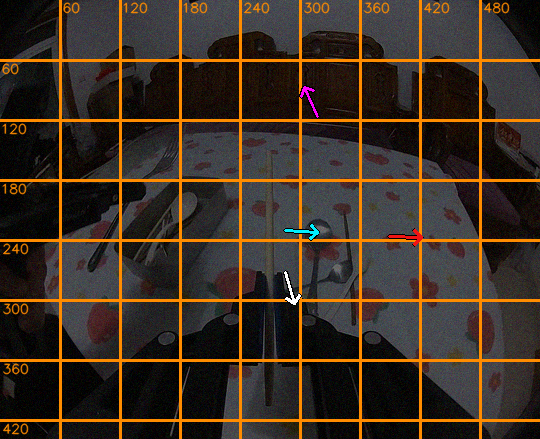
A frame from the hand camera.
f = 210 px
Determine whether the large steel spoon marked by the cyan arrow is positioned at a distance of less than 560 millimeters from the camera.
Yes
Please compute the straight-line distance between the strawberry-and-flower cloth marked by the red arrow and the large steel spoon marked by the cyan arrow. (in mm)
~203 millimeters
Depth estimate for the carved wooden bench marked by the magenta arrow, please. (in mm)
~1078 millimeters
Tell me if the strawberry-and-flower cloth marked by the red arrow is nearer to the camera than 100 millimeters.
No
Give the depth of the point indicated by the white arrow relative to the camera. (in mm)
~94 millimeters
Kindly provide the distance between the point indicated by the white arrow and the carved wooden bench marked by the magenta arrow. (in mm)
~1358 millimeters
